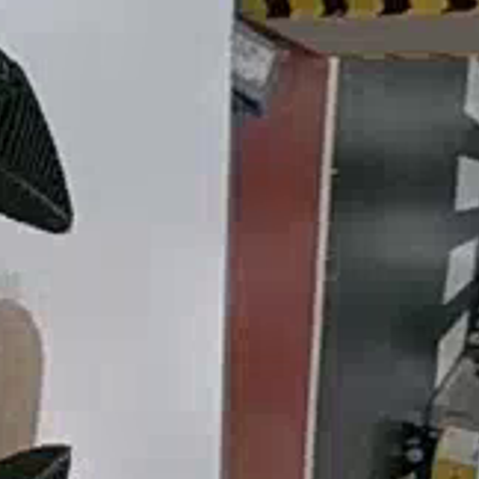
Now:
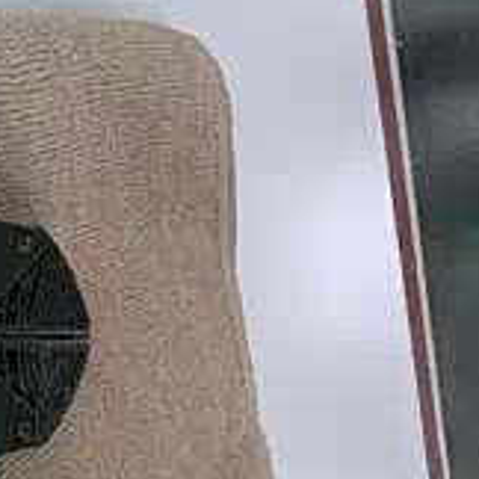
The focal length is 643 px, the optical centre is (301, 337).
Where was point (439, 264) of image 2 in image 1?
[334, 375]
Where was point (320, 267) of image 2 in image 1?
[130, 447]
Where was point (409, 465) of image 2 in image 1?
out of view
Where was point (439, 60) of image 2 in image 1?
[374, 185]
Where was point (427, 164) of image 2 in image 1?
[344, 278]
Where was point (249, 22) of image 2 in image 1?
[99, 257]
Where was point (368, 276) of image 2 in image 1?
[182, 450]
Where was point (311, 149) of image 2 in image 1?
[142, 350]
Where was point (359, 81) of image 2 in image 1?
[207, 288]
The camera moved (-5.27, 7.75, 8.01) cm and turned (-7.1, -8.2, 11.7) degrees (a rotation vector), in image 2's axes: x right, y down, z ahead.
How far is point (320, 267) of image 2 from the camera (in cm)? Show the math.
In image 1: (130, 447)
Lens distortion: small
Without the rotation = (130, 447) rotated by (7.1, 8.2, -11.7) degrees = (244, 387)
Parallax in y = 387 − 267 = 120 px
Pixels from centre = 387 − 337 = 50 px
Depth = (focal length × move down − pixels from centre × move ahead) / parallax = (643 × 7.75 − 50 × 8.01) / 120 = (4983.25 − 400.5) / 120 = 4582.75 / 120 = 38.2 cm
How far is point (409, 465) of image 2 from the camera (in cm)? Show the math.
In image 1: out of view, so can't triangulate
Depth by eye ≈ 51.7 cm
